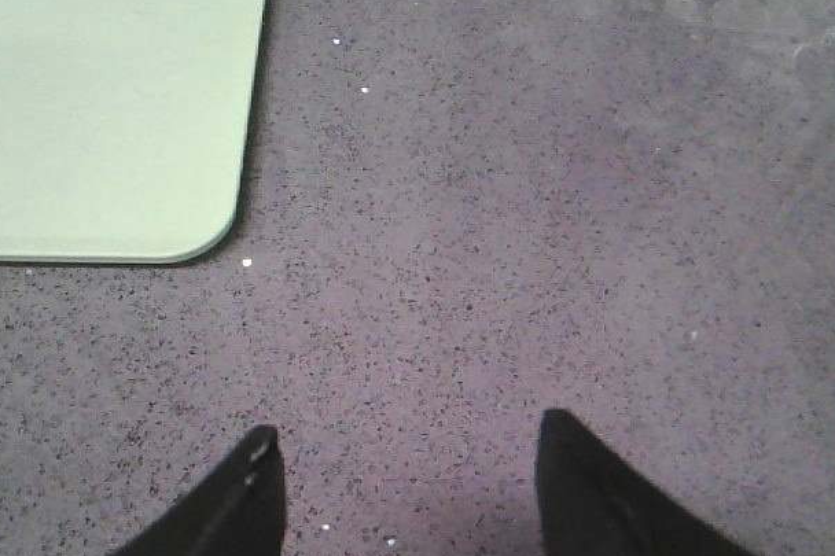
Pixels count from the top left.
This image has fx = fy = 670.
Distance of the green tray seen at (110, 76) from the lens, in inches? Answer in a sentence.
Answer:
It's about 16.3 in away.
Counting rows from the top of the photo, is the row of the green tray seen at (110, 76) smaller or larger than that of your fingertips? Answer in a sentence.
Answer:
The row number is smaller for the green tray seen at (110, 76).
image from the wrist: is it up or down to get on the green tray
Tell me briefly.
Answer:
Up.
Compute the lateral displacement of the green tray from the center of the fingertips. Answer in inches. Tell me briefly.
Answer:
Should be 7.2 in to the left.
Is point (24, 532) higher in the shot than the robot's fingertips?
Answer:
No.
